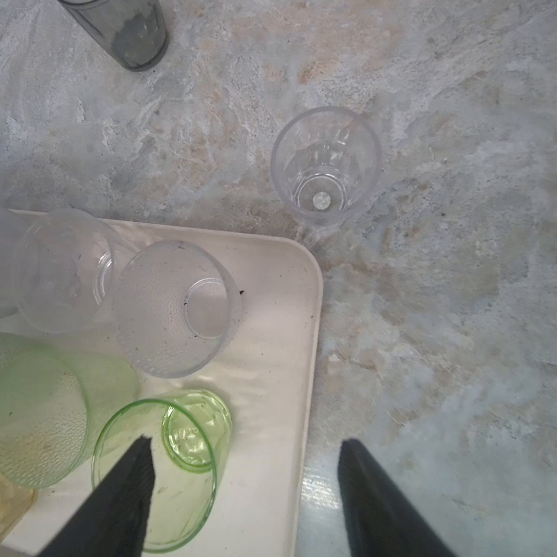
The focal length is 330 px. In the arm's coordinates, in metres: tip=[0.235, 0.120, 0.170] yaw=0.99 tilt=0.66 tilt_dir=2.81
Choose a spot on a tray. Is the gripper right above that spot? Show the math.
Tray: at (259, 375)
Spot straight below the gripper: (283, 378)
Offset right in the image ≈ -0.018 m
Offset up in the image ≈ 0.002 m
Image right, in the arm's axes = (cos(yaw), sin(yaw)) = (cos(0.99), sin(0.99)) = (0.549, 0.836)
Image up, in the arm's axes = (-sin(yaw), cos(yaw)) = (-0.836, 0.549)
Move = offset right * image right + offset up * image up = -0.018 * (0.549, 0.836) + 0.002 * (-0.836, 0.549) = (-0.012, -0.014) m
New position = tip + move = (0.235, 0.120) + (-0.012, -0.014) = (0.223, 0.106) m
Distance to move = sqrt((-0.012)^2 + (-0.014)^2) = 0.018 m
Lined up (within 0.02 m)? 0.018 < 0.02, so yes
